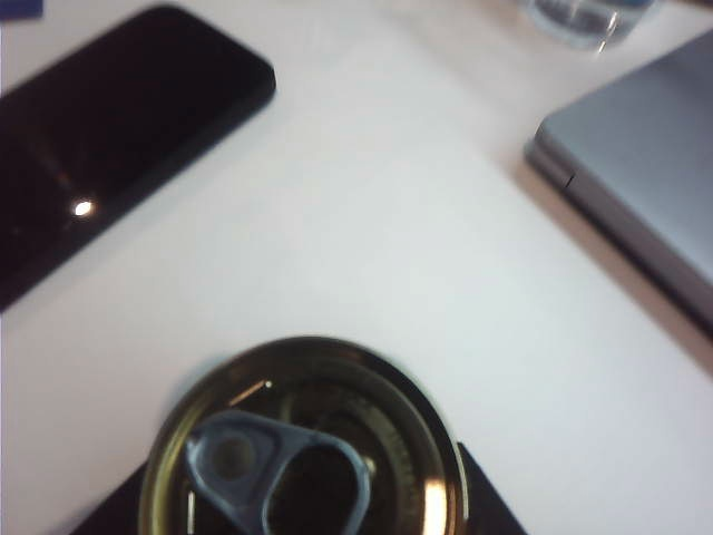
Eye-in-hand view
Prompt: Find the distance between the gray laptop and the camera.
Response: 19.4 cm.

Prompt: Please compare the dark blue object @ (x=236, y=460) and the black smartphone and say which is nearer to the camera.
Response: The dark blue object.

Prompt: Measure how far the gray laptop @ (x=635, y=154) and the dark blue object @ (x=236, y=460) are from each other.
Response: 18.3 cm.

